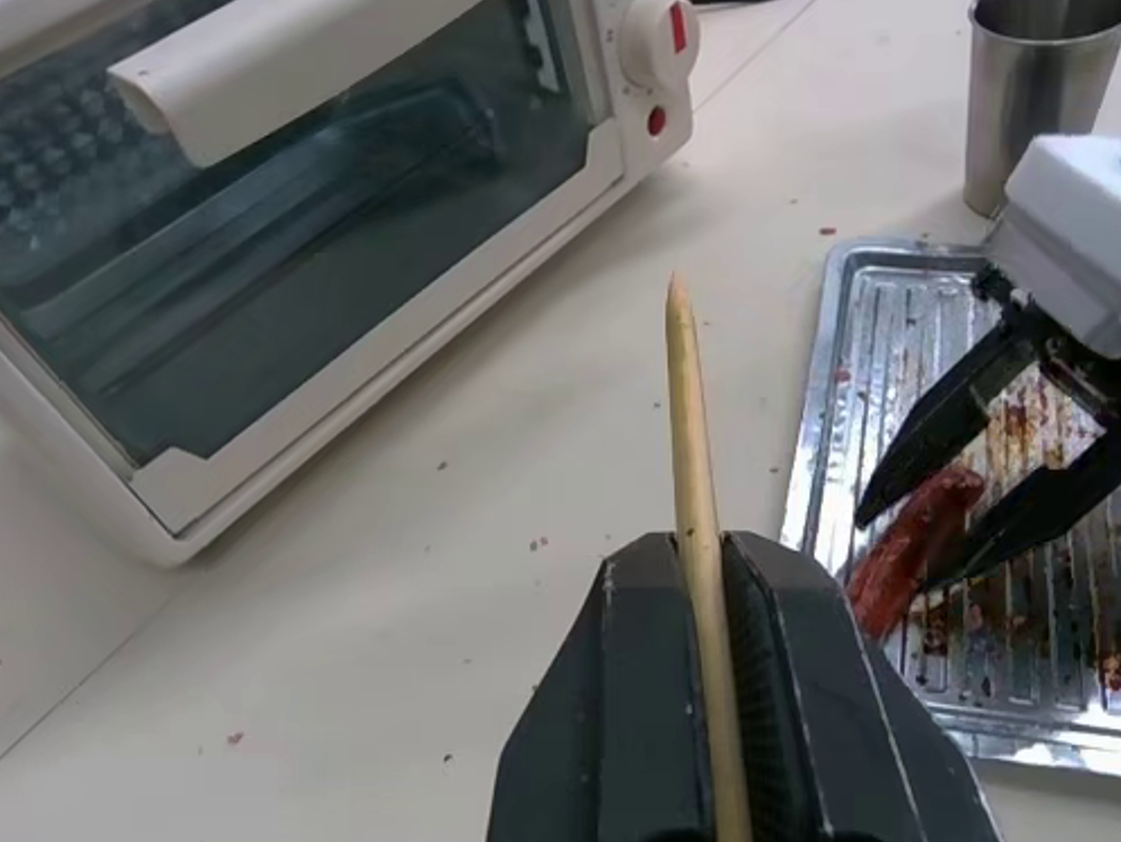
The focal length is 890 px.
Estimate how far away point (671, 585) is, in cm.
8.0
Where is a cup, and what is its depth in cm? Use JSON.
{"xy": [1072, 55], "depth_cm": 33.7}
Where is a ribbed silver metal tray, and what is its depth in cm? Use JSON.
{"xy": [1061, 662], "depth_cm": 24.7}
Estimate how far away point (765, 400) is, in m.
0.342
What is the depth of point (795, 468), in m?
0.312
